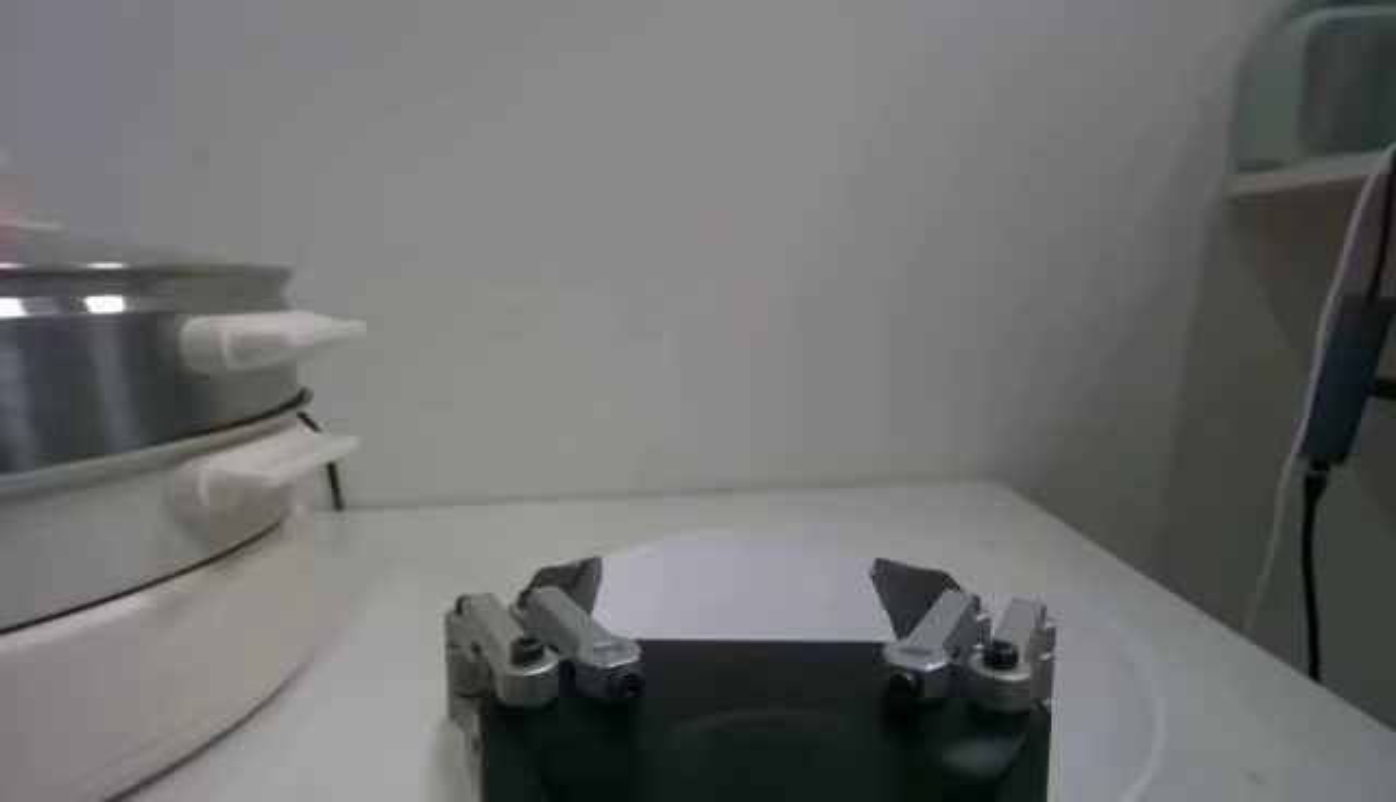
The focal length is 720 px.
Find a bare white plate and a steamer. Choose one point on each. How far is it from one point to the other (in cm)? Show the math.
Bare white plate: pixel (851, 591), depth ≈ 44.9 cm
Steamer: pixel (131, 502), depth ≈ 28.8 cm
Gap in the image plane ≈ 33.5 cm
Depth gap = 44.9 - 28.8 = 16.1 cm
Straight-line distance = √(gap in the image plane² + depth gap²) = √(33.5² + 16.1²) = 37.2 cm
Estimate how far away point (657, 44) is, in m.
0.604
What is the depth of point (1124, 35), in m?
0.631
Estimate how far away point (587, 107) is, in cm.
61.2
